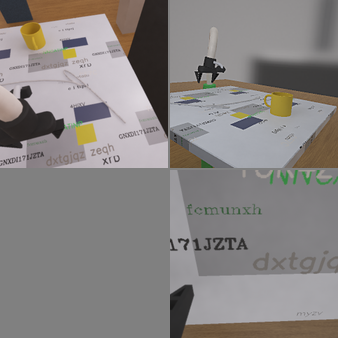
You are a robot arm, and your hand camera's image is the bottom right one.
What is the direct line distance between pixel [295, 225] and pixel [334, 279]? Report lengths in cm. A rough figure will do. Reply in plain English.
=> From pixel [295, 225] to pixel [334, 279] it is 9 centimeters.
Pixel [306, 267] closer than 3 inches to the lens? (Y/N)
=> N
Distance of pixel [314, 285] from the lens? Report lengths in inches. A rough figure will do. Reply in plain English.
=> The distance from the camera to pixel [314, 285] is 9 inches.
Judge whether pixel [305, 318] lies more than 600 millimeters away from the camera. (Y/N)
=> N
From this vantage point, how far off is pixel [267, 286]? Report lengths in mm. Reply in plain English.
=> Measured from the camera, pixel [267, 286] is 216 millimeters away.
